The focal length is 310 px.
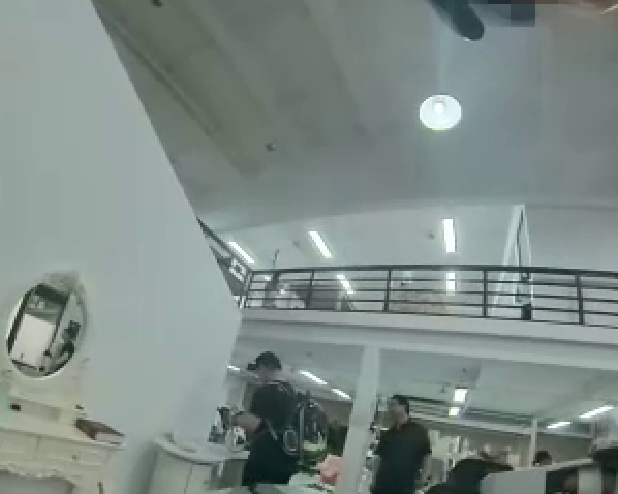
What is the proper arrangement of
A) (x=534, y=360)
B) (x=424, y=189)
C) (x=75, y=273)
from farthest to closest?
(x=424, y=189)
(x=534, y=360)
(x=75, y=273)

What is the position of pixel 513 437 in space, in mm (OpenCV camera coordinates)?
(2730, 2179, 3280)

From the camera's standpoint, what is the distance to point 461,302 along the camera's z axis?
163.64 inches

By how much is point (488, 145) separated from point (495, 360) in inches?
118.58

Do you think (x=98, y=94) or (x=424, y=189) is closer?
(x=98, y=94)

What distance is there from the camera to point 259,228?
21.991 feet

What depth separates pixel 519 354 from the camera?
3441 millimetres

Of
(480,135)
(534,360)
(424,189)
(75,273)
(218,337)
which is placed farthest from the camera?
(424,189)

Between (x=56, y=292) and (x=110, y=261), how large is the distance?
40.9 centimetres

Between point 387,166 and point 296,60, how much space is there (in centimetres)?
216.1

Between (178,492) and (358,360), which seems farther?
(358,360)

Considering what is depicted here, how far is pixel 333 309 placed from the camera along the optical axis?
4.72 meters

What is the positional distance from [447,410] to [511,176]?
3879 mm

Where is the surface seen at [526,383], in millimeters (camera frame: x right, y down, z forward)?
(3200, 1719, 3930)

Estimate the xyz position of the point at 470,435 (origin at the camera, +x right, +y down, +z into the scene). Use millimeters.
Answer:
(2258, 2312, 3558)

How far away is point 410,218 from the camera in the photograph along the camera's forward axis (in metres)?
6.05

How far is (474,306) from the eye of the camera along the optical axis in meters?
4.13

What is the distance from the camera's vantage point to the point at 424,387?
5.13 metres

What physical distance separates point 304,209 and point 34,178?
5.21 m

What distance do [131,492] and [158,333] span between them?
1.26 m

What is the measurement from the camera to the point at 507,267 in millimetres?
4280

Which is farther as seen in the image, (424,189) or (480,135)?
(424,189)

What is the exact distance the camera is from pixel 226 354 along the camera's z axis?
2.79 m
